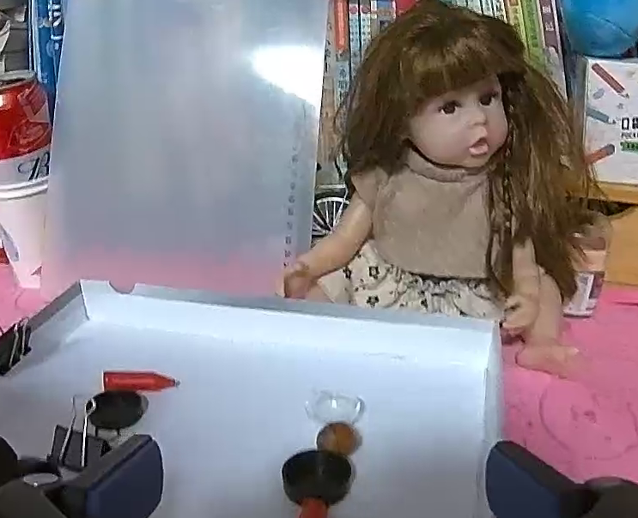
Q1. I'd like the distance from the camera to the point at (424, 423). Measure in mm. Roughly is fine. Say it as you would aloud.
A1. three hundred forty-three millimetres

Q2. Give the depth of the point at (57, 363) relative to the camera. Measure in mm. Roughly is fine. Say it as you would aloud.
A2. four hundred three millimetres

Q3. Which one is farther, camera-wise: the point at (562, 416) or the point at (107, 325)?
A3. the point at (107, 325)

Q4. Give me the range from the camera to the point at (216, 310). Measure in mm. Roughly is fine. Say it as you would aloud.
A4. four hundred twenty-eight millimetres

